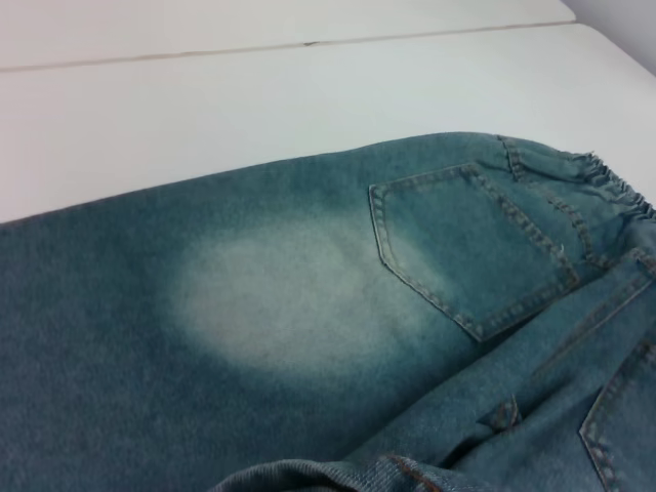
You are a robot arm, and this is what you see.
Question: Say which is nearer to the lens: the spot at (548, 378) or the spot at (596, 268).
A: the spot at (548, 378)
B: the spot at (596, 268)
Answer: A

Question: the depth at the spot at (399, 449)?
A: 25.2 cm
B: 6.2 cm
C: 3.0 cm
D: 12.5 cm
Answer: A

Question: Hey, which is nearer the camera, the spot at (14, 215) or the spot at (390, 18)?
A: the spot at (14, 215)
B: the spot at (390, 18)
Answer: A

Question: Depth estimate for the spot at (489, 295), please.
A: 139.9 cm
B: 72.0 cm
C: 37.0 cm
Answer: C

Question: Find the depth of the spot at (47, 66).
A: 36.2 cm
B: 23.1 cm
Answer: A

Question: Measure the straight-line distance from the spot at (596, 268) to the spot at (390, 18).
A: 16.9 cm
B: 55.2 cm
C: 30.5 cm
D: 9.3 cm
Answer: C

